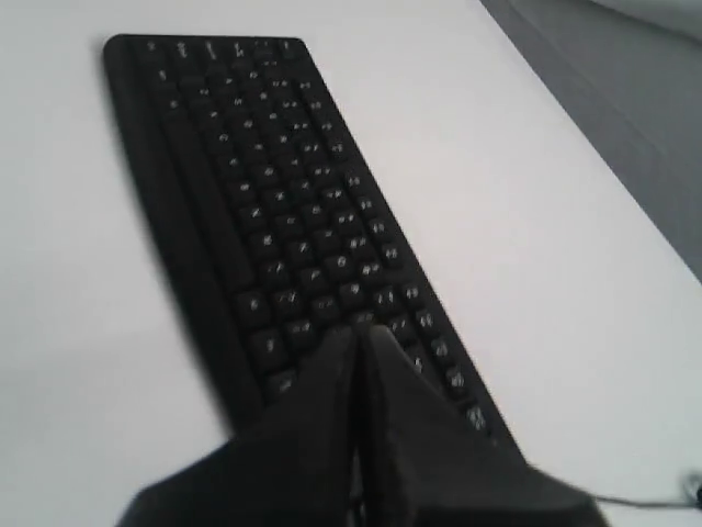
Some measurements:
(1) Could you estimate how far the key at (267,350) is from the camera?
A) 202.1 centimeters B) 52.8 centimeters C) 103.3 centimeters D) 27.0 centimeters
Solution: D)
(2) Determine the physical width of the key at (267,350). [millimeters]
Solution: 17 millimeters
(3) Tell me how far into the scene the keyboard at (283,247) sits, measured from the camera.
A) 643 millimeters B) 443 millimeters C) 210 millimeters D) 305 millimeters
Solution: D)
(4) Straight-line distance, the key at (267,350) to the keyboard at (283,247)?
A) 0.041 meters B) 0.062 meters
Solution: B)
